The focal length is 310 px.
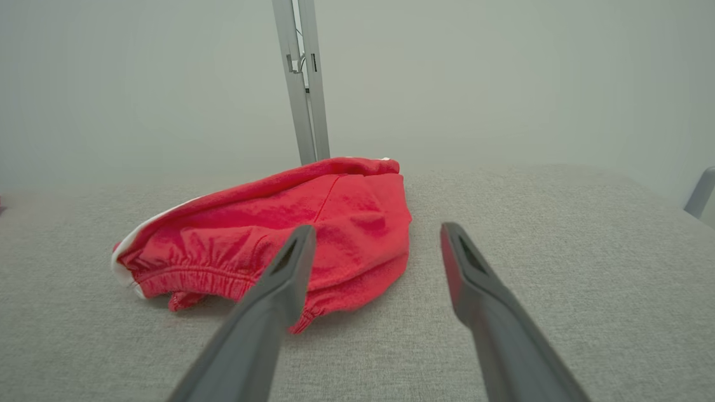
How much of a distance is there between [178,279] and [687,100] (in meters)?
0.99

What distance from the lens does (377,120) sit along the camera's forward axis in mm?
723

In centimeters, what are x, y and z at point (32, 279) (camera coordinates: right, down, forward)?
(-30.0, 7.3, 28.1)

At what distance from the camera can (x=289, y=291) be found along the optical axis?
0.08 meters

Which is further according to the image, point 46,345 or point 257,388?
point 46,345

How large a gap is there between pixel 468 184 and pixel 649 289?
21.1cm

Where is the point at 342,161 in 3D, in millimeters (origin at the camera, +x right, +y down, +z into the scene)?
(-13, -36, 294)

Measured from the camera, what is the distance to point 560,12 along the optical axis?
592mm

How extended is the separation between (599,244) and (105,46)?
0.95 metres

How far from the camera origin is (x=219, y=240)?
213mm

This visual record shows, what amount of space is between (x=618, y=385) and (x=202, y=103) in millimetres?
827

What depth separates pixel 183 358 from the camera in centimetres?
20.7

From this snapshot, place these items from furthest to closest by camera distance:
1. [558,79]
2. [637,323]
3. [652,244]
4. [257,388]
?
[558,79], [652,244], [637,323], [257,388]

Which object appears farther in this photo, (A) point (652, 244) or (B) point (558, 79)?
(B) point (558, 79)

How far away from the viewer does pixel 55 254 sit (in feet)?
1.03

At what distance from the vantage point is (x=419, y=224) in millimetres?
323

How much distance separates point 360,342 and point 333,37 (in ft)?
2.02

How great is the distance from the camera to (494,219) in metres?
0.33

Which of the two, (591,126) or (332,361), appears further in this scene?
(591,126)

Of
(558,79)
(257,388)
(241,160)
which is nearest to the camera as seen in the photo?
(257,388)

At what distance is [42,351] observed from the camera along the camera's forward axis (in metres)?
0.22

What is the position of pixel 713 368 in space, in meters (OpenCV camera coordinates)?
(0.229, 0.107, 0.179)

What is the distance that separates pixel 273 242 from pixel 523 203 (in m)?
0.29
